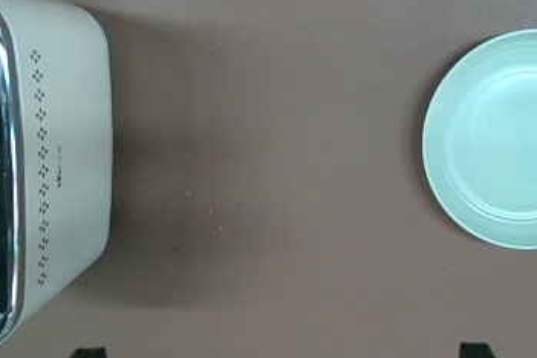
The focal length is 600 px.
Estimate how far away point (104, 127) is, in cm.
51.9
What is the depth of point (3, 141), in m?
0.373
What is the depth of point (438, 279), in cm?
57.0
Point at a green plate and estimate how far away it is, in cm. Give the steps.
Position in the image: (536, 124)
Edge pixels: (533, 29), (533, 248)
Span in pixels = 248 - 29 = 219 px
Physical span ~ 19.9 cm
Distance = focal length * physical span / span in pixels = 600 * 19.9 / 219 = 54.5 cm
